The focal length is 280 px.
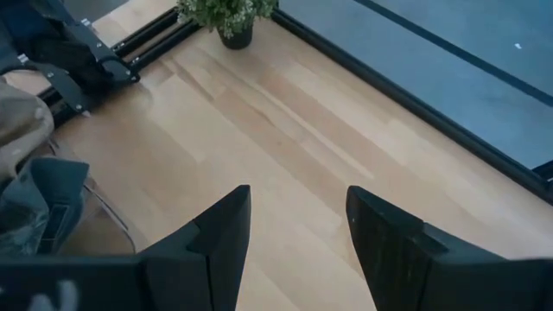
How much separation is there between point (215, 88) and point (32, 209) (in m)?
0.352

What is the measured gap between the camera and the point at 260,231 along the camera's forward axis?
0.434m

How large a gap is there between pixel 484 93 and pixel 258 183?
5.373ft

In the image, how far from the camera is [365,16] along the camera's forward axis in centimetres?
181.3

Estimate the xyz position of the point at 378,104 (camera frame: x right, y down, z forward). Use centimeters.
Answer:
(19.2, -9.4, 52.4)

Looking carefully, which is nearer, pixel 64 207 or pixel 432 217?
pixel 64 207

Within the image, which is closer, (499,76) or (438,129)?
(438,129)

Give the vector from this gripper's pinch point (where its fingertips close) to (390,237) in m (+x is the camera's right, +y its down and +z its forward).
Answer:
(0.020, 0.003, -0.036)

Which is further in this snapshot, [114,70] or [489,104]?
[489,104]

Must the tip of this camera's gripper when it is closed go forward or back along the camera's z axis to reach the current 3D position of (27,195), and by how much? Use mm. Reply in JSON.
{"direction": "forward", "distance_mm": 170}

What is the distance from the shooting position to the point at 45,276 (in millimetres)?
34

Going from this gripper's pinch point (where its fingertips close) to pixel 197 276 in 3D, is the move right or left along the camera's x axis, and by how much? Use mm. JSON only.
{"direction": "left", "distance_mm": 25}

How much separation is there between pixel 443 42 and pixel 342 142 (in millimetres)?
1650

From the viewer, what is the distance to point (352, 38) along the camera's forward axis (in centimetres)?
174.0

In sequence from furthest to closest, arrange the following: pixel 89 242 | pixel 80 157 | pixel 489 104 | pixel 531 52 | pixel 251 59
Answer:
pixel 531 52
pixel 489 104
pixel 251 59
pixel 80 157
pixel 89 242

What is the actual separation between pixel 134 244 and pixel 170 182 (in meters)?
0.109

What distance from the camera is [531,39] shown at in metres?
1.683

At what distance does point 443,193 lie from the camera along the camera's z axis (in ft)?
1.480

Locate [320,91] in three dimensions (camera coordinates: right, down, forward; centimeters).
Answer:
(8.6, -12.2, 54.0)

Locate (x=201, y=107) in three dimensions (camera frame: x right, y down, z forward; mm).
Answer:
(-143, -89, 532)

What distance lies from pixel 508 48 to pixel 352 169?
6.092ft

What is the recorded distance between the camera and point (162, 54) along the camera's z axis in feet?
1.939

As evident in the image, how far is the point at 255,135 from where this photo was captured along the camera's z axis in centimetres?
50.4

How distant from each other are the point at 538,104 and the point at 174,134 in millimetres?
1899

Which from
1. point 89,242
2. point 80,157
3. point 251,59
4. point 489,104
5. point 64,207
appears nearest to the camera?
point 64,207

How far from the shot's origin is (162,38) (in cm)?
59.5

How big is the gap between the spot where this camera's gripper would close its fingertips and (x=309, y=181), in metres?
0.361
